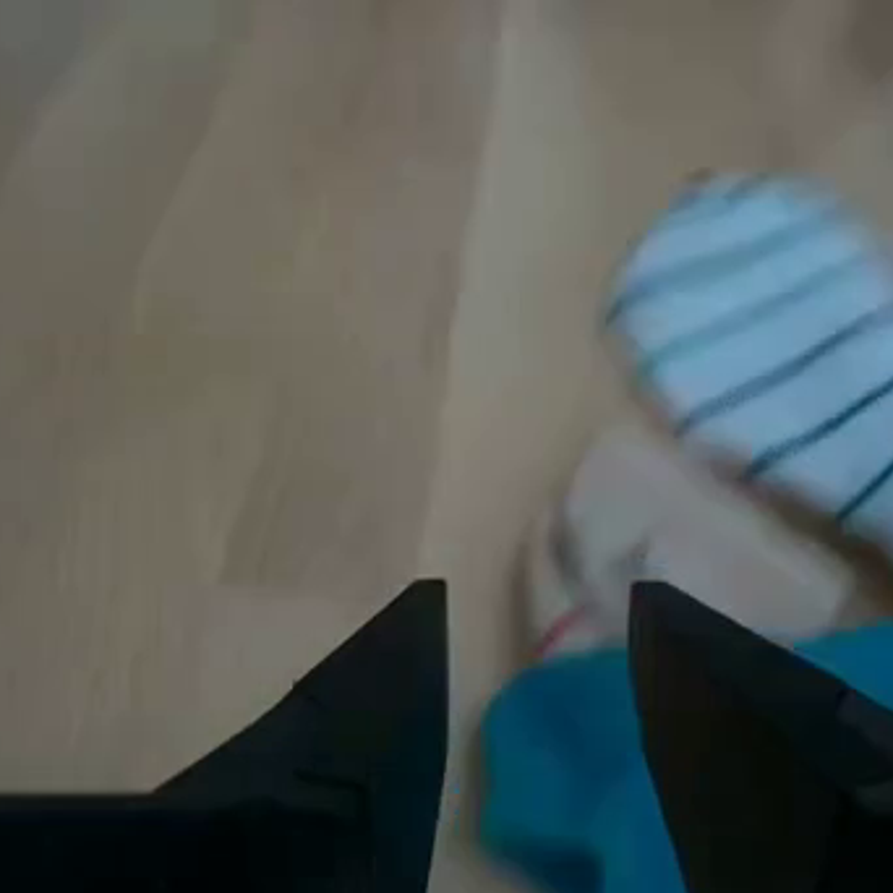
Question: If the small white striped garment at (815, 379) were knocked straight sideways toward the closer of the photo's left and right edges, which edge would it head for, right or left?
Answer: right

Question: Which way, right or left, is the correct direction to pan the camera to centre the small white striped garment at (815, 379)?
Answer: right

